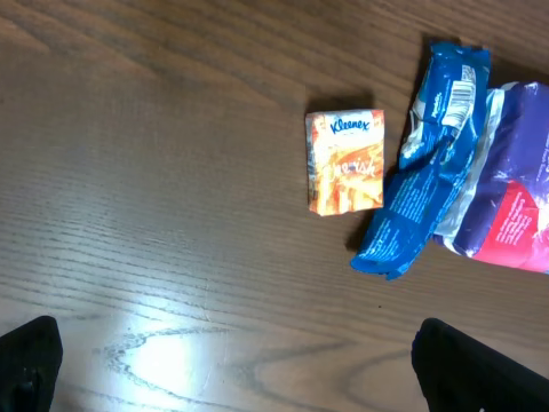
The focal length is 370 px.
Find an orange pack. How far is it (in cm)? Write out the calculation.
Position in the image: (344, 133)
Endpoints: (344, 111), (348, 211)
Apparent size = √((348 − 344)² + (211 − 111)²) = 100 px
Real size ≈ 7.2 cm
Depth = focal length × real size ÷ apparent size = 370 × 7.2 ÷ 100 = 26.6 cm
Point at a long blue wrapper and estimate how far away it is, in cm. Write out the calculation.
Position in the image: (450, 107)
Endpoints: (387, 278), (472, 48)
Apparent size = √((472 − 387)² + (278 − 48)²) = 245 px
Real size ≈ 18.9 cm
Depth = focal length × real size ÷ apparent size = 370 × 18.9 ÷ 245 = 28.5 cm
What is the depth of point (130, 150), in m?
0.265
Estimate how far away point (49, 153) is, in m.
0.255
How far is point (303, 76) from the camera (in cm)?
27.7
